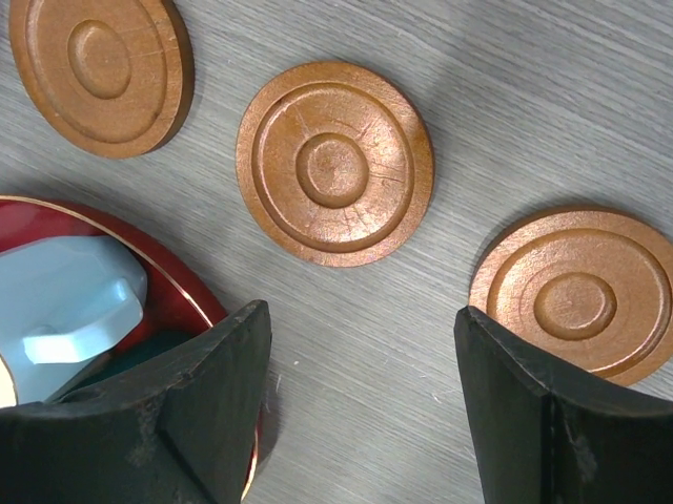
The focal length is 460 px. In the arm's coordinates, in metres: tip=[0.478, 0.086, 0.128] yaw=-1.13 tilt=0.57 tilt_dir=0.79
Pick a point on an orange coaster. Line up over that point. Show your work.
Orange coaster: at (334, 147)
Spot straight below the gripper: (404, 229)
Offset right in the image ~ -0.039 m
Offset up in the image ~ 0.042 m
Image right, in the arm's axes = (cos(yaw), sin(yaw)) = (cos(-1.13), sin(-1.13)) = (0.427, -0.904)
Image up, in the arm's axes = (-sin(yaw), cos(yaw)) = (0.904, 0.427)
Move = offset right * image right + offset up * image up = -0.039 * (0.427, -0.904) + 0.042 * (0.904, 0.427) = (0.021, 0.053) m
Goal = tip + move = (0.478, 0.086) + (0.021, 0.053) = (0.499, 0.139) m
Length of the move = sqrt(0.021**2 + 0.053**2) = 0.057 m
Already lined up (within 0.02 m)? 0.057 >= 0.02, so no
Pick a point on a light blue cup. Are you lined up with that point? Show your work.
Light blue cup: at (49, 296)
Spot straight below the gripper: (404, 229)
Offset right in the image ~ -0.172 m
Offset up in the image ~ -0.029 m
Image right, in the arm's axes = (cos(yaw), sin(yaw)) = (cos(-1.13), sin(-1.13)) = (0.427, -0.904)
Image up, in the arm's axes = (-sin(yaw), cos(yaw)) = (0.904, 0.427)
Move = offset right * image right + offset up * image up = -0.172 * (0.427, -0.904) + (-0.029) * (0.904, 0.427) = (-0.100, 0.143) m
Goal = tip + move = (0.478, 0.086) + (-0.100, 0.143) = (0.378, 0.229) m
Length of the move = sqrt((-0.100)**2 + 0.143**2) = 0.174 m
Lined up (within 0.02 m)? 0.174 >= 0.02, so no
